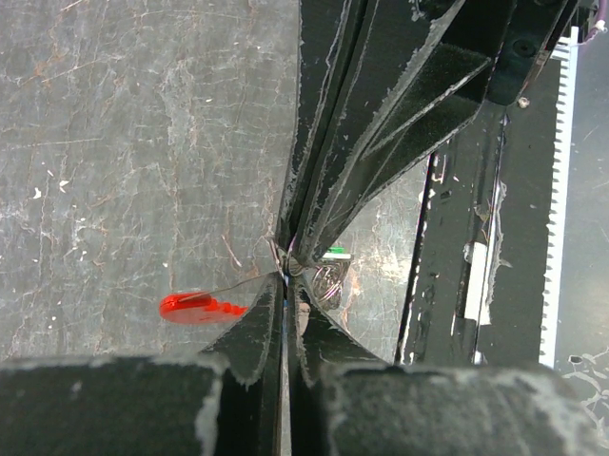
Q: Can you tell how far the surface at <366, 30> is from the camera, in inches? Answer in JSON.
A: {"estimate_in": 3.6}
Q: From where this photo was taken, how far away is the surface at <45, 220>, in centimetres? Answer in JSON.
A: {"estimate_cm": 36.4}
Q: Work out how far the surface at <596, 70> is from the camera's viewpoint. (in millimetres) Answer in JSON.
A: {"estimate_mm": 433}
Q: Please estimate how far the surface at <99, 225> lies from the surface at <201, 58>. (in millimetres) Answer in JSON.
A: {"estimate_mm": 197}
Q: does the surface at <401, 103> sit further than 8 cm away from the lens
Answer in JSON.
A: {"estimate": true}
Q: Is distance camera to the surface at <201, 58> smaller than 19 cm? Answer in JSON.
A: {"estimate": false}
